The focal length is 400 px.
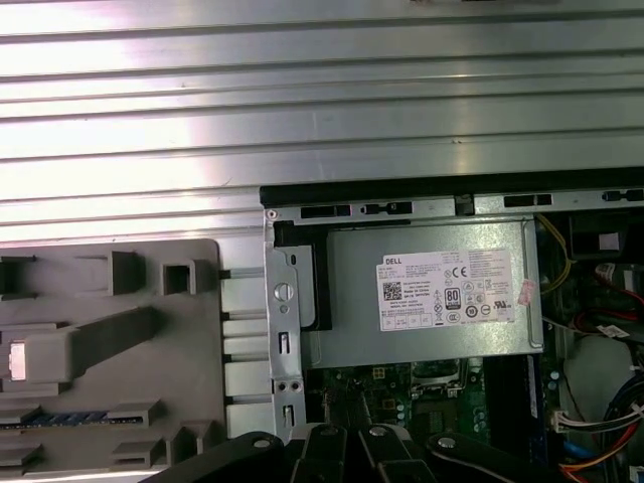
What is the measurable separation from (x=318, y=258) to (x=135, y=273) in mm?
235

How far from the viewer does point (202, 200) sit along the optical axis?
0.383 meters

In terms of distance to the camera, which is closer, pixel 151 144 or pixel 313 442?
pixel 313 442

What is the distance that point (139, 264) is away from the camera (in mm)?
374

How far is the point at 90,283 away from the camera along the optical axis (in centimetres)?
37.1

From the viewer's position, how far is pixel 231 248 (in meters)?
0.381

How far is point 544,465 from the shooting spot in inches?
13.35

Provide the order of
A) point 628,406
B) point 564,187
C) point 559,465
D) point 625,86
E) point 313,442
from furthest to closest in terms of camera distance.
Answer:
point 625,86
point 559,465
point 628,406
point 564,187
point 313,442

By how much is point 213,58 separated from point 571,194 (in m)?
0.335

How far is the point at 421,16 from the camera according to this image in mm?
394

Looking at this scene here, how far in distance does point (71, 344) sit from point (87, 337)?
2.1cm

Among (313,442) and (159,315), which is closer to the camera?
(313,442)

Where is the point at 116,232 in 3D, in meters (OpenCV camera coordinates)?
(-0.198, -0.013, 0.380)

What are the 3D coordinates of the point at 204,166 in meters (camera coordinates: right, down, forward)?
(-0.114, -0.077, 0.384)

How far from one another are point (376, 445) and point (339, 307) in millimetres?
121

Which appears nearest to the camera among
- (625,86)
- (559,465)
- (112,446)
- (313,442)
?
(313,442)

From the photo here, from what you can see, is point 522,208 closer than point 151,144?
Yes

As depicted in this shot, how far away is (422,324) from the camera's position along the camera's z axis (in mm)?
225

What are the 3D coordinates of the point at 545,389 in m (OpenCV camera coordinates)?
(0.202, 0.130, 0.356)

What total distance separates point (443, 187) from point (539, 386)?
0.230 metres

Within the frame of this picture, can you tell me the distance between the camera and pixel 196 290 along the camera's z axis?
33.5cm

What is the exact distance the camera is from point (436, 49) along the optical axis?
0.393m

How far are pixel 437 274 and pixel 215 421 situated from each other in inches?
10.38
